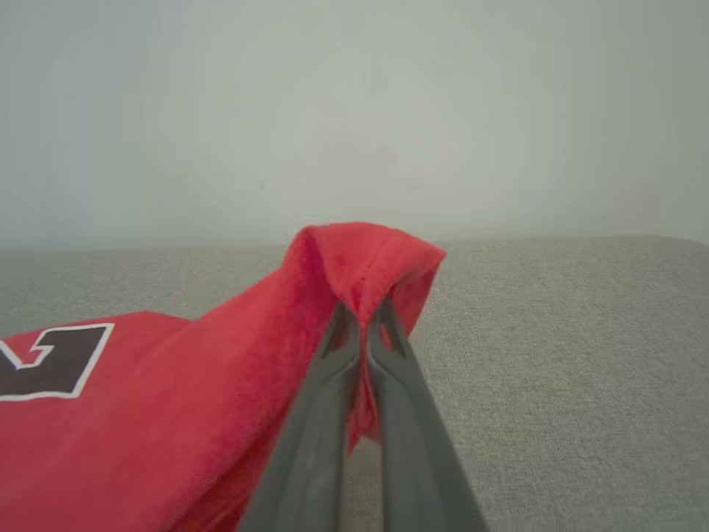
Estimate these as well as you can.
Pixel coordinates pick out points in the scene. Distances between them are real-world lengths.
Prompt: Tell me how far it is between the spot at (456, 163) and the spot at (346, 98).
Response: 5.6 inches

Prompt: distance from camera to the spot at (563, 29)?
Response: 13.5 inches

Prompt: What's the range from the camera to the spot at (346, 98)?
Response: 15.5 inches

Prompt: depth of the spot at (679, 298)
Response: 8.8 inches

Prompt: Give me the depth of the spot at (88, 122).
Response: 16.8 inches

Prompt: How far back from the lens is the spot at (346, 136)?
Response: 16.3 inches

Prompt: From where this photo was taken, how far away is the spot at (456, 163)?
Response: 16.5 inches

